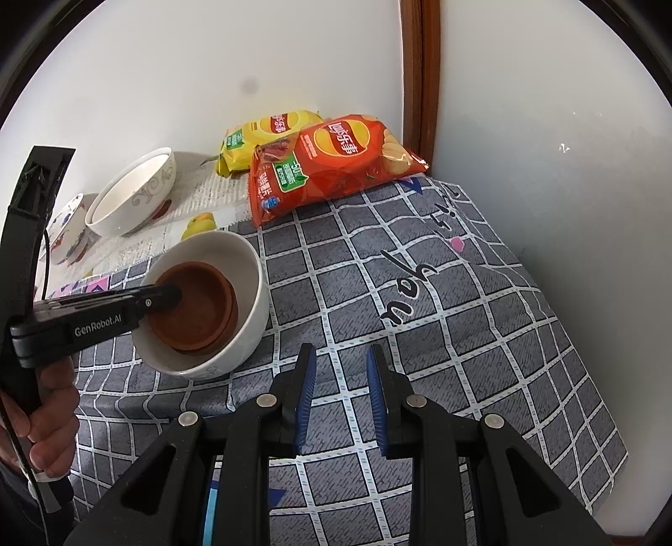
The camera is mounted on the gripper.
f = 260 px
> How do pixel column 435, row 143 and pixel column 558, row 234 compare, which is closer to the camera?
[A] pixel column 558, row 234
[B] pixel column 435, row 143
[A]
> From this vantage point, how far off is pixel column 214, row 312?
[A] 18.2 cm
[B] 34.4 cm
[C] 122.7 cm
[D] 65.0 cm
[A]
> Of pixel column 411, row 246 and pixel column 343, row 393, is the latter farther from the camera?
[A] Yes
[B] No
[B]
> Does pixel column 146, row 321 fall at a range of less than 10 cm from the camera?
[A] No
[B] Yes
[A]
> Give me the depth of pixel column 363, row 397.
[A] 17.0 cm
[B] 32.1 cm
[A]
